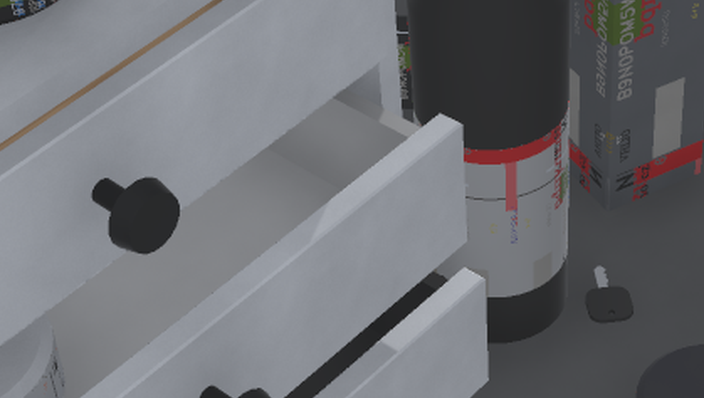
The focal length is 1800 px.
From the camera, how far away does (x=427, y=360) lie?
2.554 ft

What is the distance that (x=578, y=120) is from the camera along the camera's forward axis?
1.158 meters

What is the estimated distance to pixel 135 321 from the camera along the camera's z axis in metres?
0.757

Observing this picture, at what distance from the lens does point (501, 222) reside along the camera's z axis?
102.5cm

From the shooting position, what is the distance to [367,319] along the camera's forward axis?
745 millimetres
